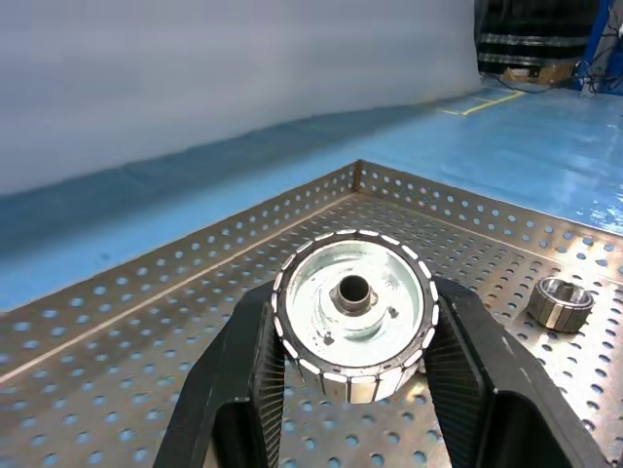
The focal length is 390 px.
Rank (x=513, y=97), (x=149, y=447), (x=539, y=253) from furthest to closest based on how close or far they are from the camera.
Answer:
1. (x=513, y=97)
2. (x=539, y=253)
3. (x=149, y=447)

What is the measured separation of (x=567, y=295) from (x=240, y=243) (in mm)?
273

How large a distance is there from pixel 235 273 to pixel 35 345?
0.14 metres

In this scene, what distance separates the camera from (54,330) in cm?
25.7

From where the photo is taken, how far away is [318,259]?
8.9 cm

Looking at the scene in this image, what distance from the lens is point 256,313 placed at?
78mm

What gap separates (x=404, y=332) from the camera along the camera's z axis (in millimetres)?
78

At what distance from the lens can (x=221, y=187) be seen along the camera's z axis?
48.1cm

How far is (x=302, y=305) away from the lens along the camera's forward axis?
0.275 feet

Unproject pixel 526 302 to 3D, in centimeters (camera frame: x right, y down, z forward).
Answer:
(17.3, 5.3, 30.8)

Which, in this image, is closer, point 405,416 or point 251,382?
point 251,382

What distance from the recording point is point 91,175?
0.49 m

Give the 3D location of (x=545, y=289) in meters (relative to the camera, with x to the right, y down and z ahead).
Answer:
(0.181, 0.040, 0.295)

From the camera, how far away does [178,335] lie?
269 mm

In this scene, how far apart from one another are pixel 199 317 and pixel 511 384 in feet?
0.84

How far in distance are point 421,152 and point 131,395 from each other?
0.53m

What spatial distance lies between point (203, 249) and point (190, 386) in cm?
28.2

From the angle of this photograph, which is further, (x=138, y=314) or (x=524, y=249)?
(x=524, y=249)

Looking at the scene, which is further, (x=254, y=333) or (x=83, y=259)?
(x=83, y=259)

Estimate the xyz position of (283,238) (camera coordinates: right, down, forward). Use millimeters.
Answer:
(-27, 1, 375)

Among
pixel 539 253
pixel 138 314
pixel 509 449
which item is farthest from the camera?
pixel 539 253

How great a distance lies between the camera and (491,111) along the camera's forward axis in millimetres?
866

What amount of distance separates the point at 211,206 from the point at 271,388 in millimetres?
389
